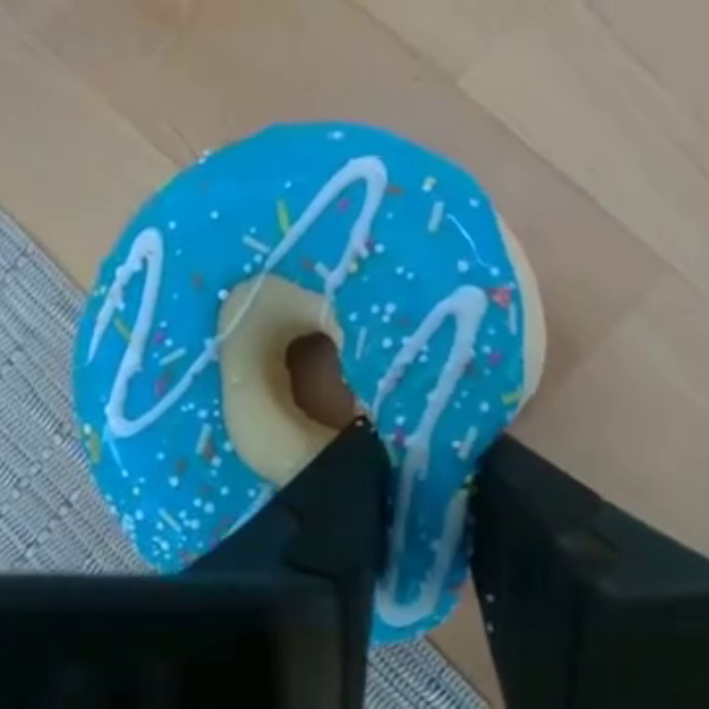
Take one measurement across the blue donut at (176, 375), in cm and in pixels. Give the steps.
Real size ≈ 7.1 cm
Opposite edges: (93, 287), (502, 431)
Apparent size = √((502 - 93)² + (431 - 287)²) = 434 px
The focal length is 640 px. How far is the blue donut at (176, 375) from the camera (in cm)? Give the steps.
Distance = focal length × real size / apparent size = 640 × 7.1 / 434 = 10.5 cm
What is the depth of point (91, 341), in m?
0.106
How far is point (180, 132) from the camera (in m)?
0.134
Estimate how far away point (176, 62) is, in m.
0.135
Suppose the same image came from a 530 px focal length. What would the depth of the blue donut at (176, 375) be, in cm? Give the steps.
Distance = focal length × real size / apparent size = 530 × 7.1 / 434 = 8.7 cm
